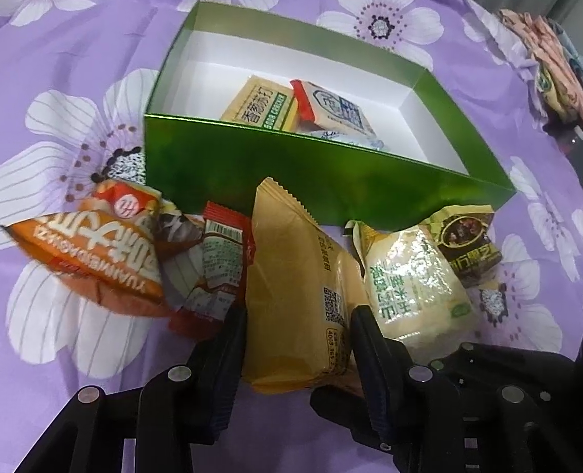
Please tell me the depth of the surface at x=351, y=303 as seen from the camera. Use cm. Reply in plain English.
In camera coordinates, the surface at x=351, y=303 has a depth of 13.0 cm.
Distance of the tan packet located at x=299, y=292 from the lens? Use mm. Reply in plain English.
The tan packet located at x=299, y=292 has a depth from the camera of 114 mm.
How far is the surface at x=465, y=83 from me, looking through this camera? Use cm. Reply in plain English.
Along the camera's viewing axis, the surface at x=465, y=83 is 49.4 cm out.
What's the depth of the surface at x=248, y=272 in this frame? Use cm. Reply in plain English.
The range from the camera to the surface at x=248, y=272 is 12.5 cm.
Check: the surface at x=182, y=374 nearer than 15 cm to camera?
yes
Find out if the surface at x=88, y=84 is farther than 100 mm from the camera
yes
